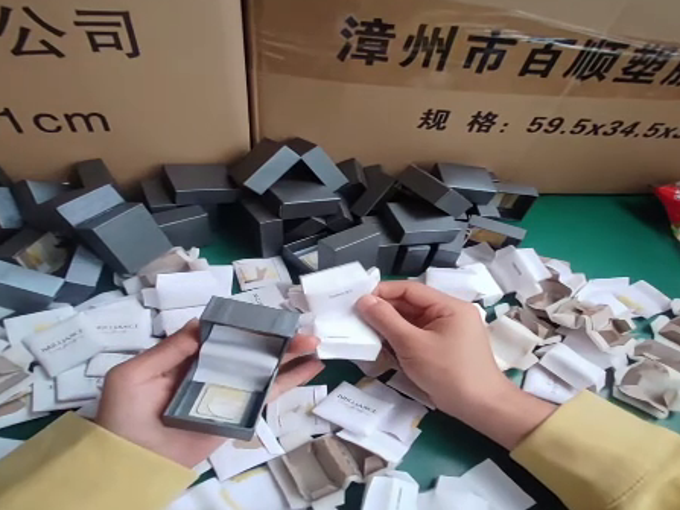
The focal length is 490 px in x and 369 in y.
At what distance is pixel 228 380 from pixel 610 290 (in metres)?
0.345

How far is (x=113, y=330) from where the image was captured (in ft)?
1.045

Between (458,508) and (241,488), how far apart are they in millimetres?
124

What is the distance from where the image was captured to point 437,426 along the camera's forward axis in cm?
30.8

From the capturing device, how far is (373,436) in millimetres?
280

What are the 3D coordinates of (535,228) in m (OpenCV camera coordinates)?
(0.227, -0.039, 0.559)

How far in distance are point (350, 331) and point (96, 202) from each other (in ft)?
0.670

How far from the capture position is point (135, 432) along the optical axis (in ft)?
0.757

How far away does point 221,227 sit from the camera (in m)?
0.440

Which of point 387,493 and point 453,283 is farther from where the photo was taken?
point 453,283

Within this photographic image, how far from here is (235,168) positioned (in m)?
0.415

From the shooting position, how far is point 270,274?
401 mm

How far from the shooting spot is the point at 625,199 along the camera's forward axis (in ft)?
1.787

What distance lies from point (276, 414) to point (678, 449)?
228mm

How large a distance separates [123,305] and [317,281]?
6.09 inches

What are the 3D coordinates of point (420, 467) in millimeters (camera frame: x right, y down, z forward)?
(50, 174, 285)

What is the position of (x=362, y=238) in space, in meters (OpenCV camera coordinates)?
(0.017, -0.015, 0.359)

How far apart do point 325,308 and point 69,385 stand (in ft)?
0.548

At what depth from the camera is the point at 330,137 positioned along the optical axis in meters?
0.434
